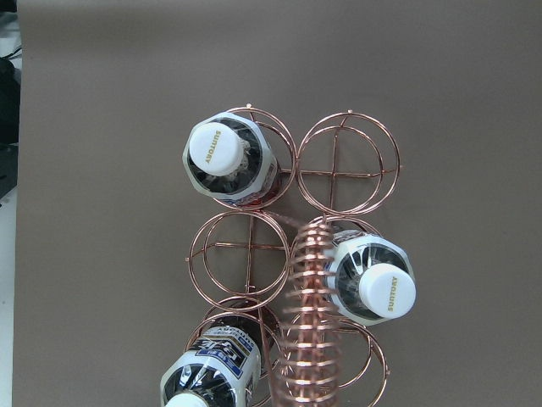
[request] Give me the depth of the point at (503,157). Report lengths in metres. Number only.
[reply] 0.438
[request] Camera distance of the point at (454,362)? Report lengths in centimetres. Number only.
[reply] 44.6
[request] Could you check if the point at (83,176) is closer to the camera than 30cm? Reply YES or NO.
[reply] NO.
